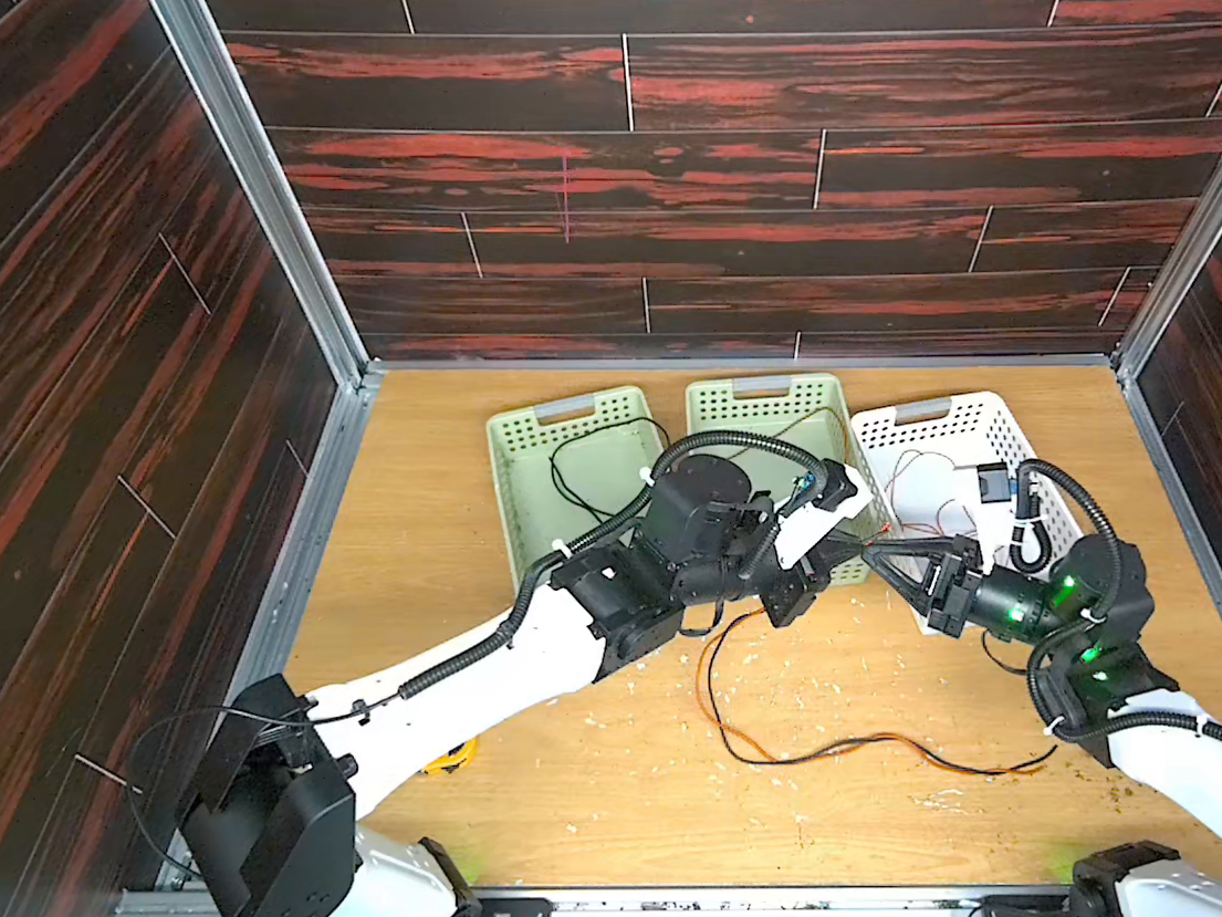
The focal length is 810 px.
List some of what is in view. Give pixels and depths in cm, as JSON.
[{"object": "red and black cable", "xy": [822, 407], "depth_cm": 111.8}, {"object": "orange and black cable", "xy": [1037, 761], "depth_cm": 85.7}, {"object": "yellow tape measure", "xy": [459, 754], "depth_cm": 84.9}]
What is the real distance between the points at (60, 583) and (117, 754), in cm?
17.9
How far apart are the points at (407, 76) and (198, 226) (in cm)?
28.4
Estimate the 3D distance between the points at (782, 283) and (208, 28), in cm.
72.7
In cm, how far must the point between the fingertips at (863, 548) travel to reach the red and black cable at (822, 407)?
39.9
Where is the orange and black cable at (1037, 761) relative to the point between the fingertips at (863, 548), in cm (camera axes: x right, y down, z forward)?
20.7, 24.0, 11.1
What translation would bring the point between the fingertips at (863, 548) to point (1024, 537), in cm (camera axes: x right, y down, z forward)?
13.0, -1.6, -4.6
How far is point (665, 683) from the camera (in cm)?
91.7
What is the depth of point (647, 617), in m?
0.569
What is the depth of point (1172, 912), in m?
0.591
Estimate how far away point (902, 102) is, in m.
0.916
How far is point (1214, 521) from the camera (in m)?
1.053
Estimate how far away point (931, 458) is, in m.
1.068
